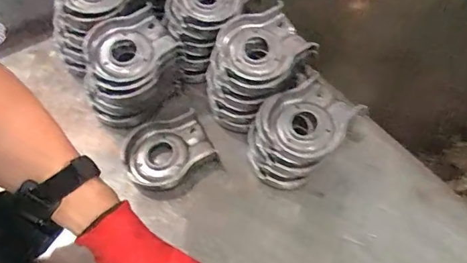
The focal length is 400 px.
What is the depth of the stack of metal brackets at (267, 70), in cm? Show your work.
Edge pixels: (209, 106), (292, 24)
Physical size: about 17.4 cm
Apparent size = sqrt((292 - 209)^2 + (106 - 24)^2) = 117 px
Distance = focal length * physical size / apparent size = 400 * 17.4 / 117 = 59.5 cm
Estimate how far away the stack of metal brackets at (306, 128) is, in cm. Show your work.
Edge pixels: (330, 88), (256, 176)
Physical size: about 16.4 cm
Apparent size = sqrt((330 - 256)^2 + (176 - 88)^2) = 115 px
Distance = focal length * physical size / apparent size = 400 * 16.4 / 115 = 57.0 cm
